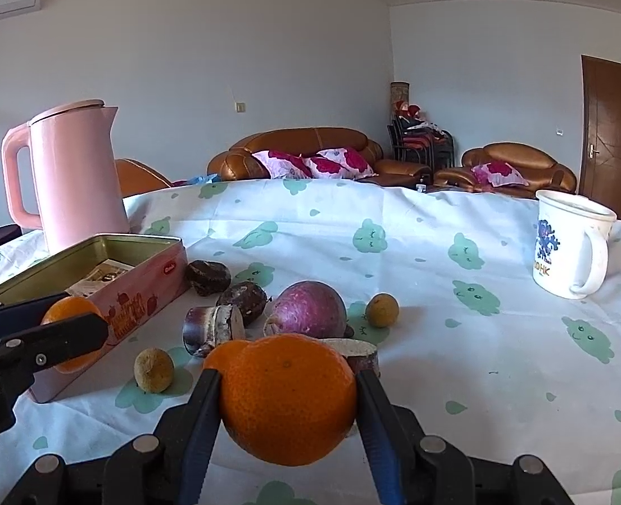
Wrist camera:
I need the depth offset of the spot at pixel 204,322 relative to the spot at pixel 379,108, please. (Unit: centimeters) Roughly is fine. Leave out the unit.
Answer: -399
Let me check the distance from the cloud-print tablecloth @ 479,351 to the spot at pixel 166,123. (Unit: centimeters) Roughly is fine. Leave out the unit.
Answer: 281
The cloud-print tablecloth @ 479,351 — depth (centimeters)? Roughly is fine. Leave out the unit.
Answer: 22
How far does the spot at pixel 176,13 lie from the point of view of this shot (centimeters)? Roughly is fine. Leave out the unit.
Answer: 223
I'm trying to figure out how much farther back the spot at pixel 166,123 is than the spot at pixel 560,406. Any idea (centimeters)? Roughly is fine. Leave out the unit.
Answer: 230
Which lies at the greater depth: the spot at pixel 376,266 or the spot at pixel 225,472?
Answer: spot at pixel 376,266
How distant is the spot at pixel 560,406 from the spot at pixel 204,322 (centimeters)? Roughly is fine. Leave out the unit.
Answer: 24
